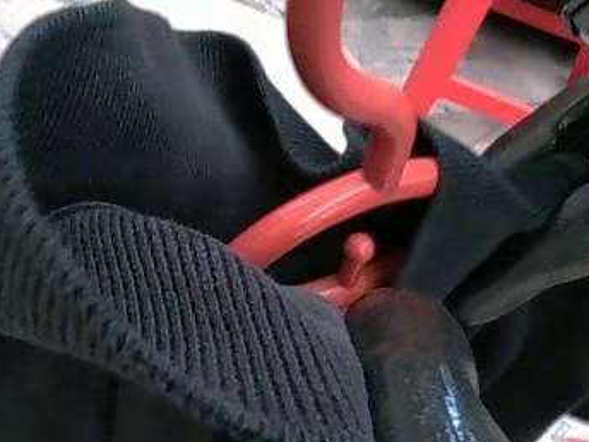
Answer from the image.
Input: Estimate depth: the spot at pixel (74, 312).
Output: 6.3 centimetres.
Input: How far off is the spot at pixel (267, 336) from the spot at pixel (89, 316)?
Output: 1.6 centimetres.
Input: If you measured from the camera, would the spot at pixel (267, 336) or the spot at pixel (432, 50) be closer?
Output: The spot at pixel (267, 336).
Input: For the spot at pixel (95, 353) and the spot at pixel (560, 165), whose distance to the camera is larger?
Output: The spot at pixel (560, 165).
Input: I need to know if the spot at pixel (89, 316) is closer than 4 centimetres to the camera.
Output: No.
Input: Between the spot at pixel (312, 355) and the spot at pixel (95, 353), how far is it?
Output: 2.0 centimetres.
